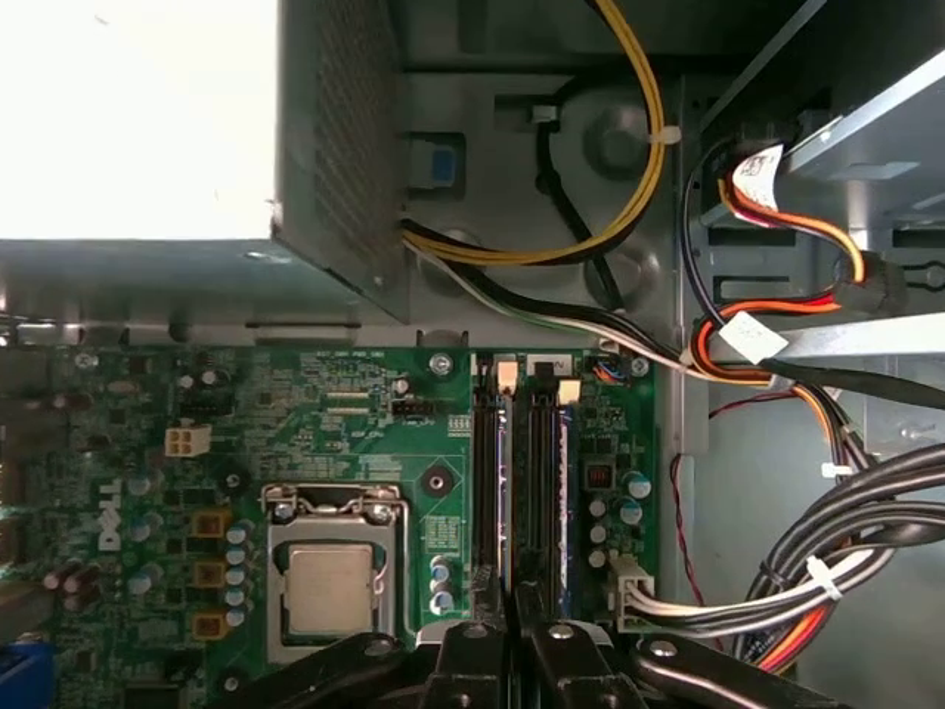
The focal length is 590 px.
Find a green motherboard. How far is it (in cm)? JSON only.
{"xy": [341, 415], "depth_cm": 21.6}
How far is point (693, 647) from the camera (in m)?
0.10
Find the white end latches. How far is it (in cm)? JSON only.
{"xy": [505, 374], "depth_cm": 20.1}
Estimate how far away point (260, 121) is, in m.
0.07
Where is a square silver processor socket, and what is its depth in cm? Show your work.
Location: (332, 584)
Edges: (285, 590), (374, 590)
Apparent size = 374 - 285 = 89 px
Real size ≈ 3.2 cm
Distance = focal length × real size / apparent size = 590 × 3.2 / 89 = 21.2 cm
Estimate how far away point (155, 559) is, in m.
0.21
